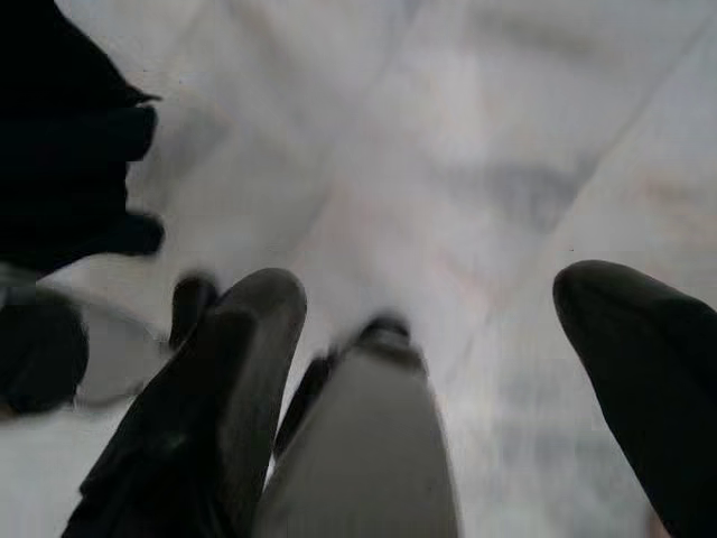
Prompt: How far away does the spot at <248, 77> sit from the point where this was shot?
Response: About 633 mm from the camera.

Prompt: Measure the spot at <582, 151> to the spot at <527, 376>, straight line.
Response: Around 301 mm, point to point.

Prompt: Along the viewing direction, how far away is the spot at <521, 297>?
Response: Somewhere near 594 mm.

